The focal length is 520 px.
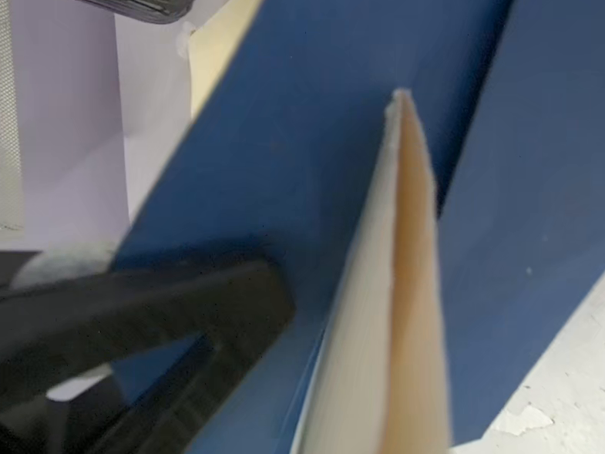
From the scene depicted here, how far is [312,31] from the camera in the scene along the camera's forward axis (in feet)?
0.244

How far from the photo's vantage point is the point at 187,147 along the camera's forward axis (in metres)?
0.078

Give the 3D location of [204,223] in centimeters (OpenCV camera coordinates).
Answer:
(-1.6, -0.1, 8.6)

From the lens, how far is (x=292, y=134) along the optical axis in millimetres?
82

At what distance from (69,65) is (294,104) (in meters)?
0.633

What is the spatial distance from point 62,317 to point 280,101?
44 mm

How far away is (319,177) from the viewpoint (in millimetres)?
89

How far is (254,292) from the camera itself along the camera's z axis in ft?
0.293

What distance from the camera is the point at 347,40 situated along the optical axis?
0.252ft

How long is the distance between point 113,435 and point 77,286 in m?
0.035

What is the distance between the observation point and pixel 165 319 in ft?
0.273

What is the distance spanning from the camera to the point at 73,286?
0.263ft

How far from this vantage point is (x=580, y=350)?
239 millimetres

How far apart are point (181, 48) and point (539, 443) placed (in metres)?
0.427

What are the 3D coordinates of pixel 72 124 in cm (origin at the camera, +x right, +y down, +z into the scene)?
(-28.6, -11.9, 63.2)

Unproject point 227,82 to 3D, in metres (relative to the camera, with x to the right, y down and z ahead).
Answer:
(-0.011, -0.019, 0.075)
